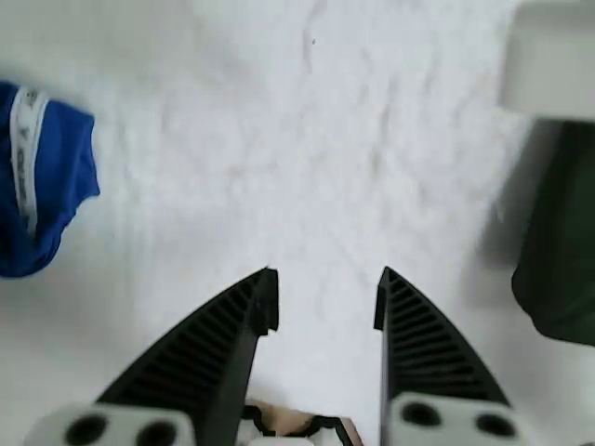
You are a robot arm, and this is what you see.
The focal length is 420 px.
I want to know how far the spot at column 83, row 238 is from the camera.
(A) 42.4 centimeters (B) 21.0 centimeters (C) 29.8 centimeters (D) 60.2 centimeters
(B)
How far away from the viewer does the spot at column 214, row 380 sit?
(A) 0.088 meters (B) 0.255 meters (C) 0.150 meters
(A)
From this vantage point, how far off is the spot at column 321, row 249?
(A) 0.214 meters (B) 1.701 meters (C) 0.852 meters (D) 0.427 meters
(A)
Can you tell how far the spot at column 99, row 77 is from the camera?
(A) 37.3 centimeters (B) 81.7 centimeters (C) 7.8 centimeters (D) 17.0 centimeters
(D)
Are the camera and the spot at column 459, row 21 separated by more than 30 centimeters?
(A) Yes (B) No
(B)
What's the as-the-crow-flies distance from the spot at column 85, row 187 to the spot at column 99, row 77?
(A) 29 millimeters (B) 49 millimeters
(B)
